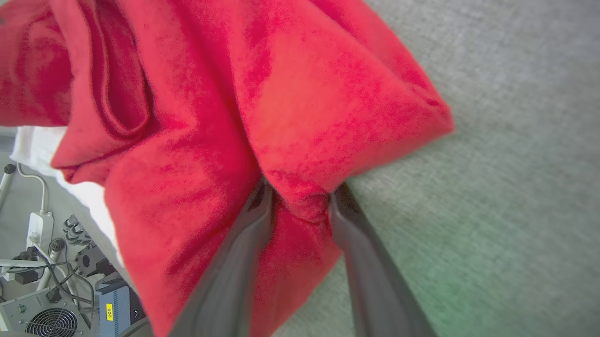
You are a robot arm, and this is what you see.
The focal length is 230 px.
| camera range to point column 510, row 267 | 70 mm |
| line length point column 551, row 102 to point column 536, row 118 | 6 mm |
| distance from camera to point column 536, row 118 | 66 mm |
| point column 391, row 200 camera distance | 84 mm |
